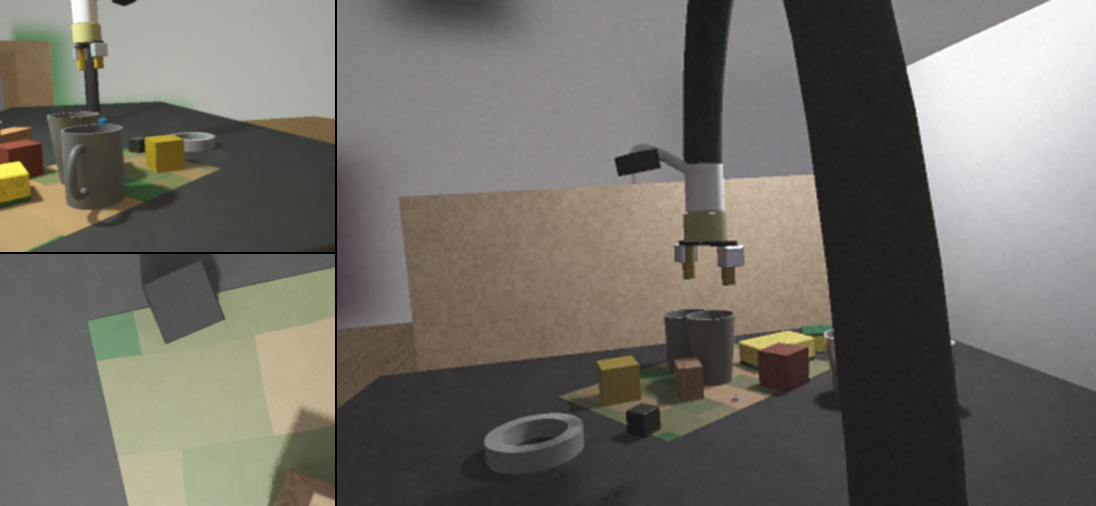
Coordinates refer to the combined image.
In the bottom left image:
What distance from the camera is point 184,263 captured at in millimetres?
311

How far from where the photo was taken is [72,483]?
31.8 centimetres

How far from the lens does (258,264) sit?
1.025 feet

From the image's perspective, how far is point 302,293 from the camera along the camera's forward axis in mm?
314

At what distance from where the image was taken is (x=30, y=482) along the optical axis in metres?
0.32

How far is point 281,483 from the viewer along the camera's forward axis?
1.057 feet

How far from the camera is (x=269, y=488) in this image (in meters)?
0.32

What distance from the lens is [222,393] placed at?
0.32m
